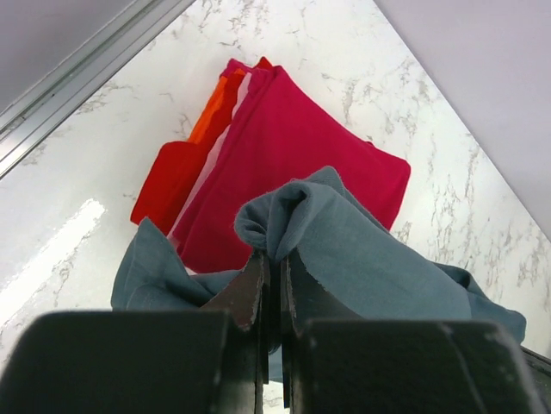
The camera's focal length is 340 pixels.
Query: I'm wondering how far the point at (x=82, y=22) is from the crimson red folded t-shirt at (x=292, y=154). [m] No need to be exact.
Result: Around 0.25 m, point to point.
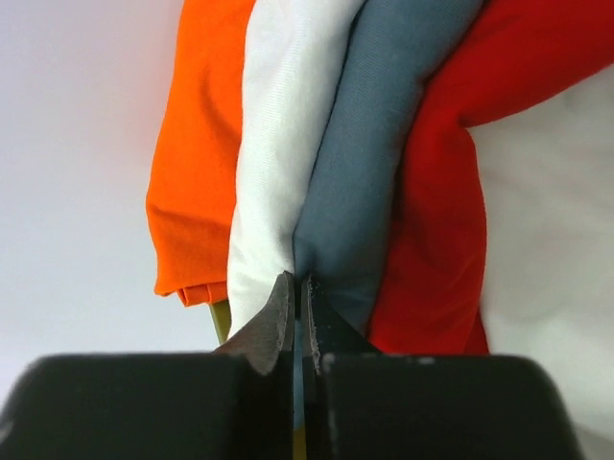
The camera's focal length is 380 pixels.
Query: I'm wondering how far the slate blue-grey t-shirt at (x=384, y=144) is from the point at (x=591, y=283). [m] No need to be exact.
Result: Around 0.10 m, point to point.
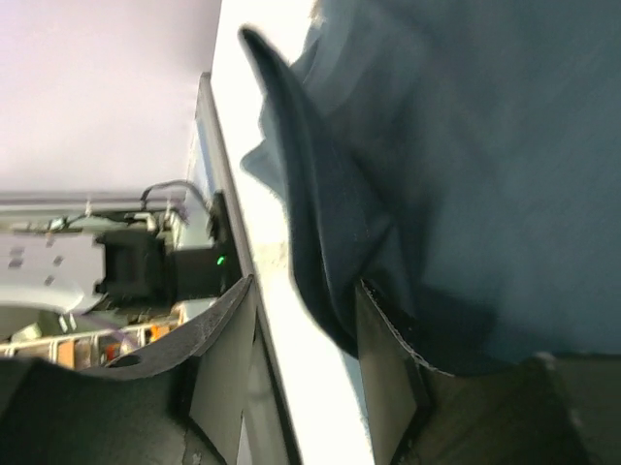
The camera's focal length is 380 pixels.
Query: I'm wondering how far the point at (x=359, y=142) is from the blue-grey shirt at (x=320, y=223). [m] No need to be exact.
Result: Around 0.05 m, point to point.
